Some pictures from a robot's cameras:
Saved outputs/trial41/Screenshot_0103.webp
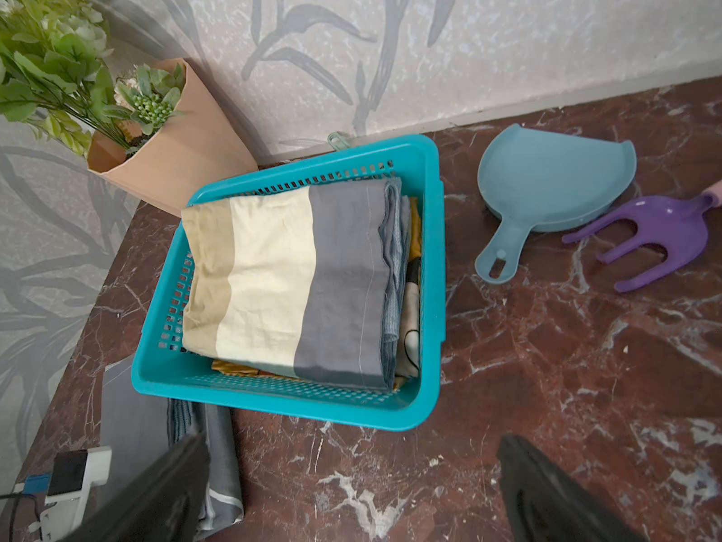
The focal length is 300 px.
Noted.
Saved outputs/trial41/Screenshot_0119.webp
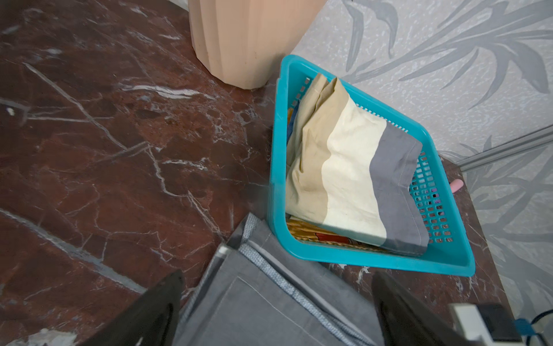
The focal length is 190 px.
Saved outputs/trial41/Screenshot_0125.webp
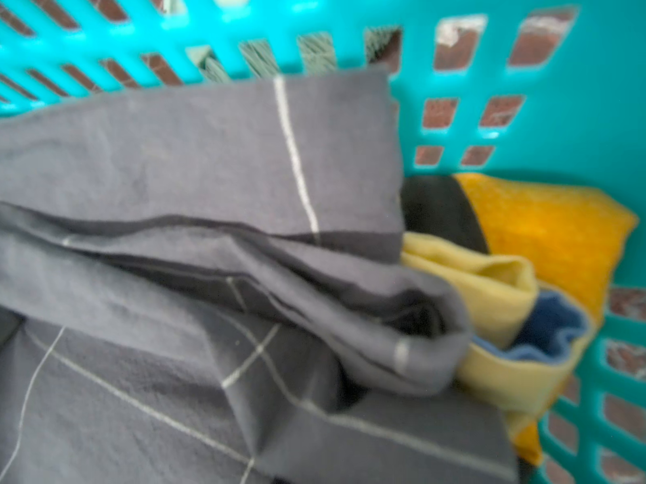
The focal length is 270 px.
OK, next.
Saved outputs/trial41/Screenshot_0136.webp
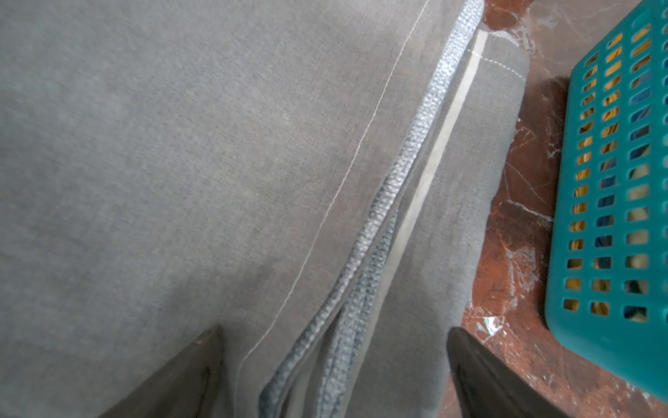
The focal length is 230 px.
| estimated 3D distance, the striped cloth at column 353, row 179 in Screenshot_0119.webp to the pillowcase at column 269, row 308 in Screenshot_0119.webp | 21 cm |
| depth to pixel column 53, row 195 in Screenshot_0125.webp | 10 cm |
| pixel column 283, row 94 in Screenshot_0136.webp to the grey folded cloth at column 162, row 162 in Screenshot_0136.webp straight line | 6 cm |
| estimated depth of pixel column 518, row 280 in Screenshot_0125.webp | 8 cm |
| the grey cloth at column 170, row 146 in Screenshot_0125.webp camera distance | 8 cm |
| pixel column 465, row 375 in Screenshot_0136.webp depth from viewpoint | 8 cm |
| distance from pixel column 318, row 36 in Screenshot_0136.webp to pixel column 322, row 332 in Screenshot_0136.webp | 12 cm |
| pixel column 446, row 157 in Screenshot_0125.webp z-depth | 10 cm |
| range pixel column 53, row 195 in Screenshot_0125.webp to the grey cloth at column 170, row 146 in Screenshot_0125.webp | 6 cm |
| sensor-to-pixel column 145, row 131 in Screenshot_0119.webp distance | 25 cm |
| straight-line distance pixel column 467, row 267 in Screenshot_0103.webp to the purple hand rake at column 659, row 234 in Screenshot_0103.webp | 17 cm |
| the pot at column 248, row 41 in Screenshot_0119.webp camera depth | 26 cm |
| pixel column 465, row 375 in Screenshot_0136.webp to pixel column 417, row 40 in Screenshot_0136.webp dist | 14 cm |
